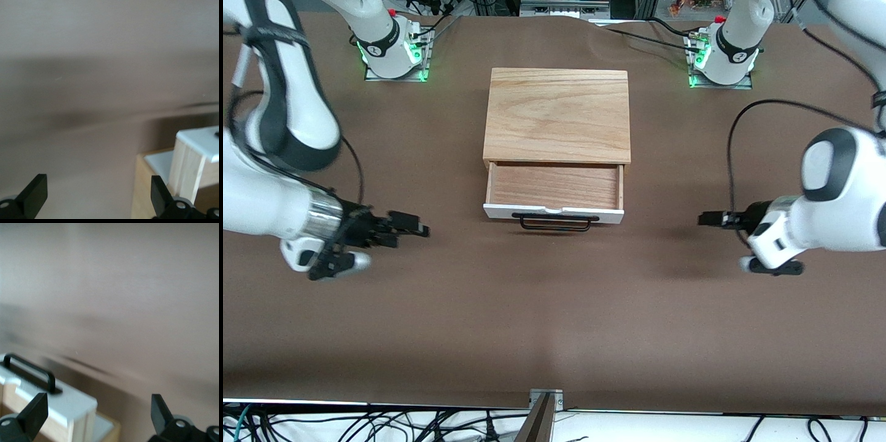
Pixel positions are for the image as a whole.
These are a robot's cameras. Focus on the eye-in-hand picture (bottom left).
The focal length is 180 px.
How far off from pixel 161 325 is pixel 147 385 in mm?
136

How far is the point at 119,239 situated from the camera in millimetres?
388

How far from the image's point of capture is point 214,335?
310mm

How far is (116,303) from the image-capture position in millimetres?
410

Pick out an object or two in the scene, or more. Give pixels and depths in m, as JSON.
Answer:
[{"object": "drawer", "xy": [34, 389], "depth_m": 0.333}]

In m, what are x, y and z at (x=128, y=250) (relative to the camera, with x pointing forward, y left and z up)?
(0.379, -0.042, 0.177)

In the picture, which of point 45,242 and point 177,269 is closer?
point 177,269

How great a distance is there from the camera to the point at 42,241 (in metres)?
0.519

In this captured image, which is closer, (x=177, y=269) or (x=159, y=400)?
(x=159, y=400)

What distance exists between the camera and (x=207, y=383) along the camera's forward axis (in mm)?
324

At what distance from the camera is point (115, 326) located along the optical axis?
0.417 metres

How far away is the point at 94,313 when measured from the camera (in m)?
0.446

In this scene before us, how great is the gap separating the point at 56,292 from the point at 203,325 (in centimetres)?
39.0

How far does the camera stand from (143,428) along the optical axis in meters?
0.407

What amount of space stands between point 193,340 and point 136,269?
18.6 cm

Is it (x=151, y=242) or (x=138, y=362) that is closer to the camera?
(x=151, y=242)

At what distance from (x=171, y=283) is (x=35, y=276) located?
1.367ft

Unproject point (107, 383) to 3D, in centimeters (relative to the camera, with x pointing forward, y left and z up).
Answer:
(44.8, 0.4, -12.8)
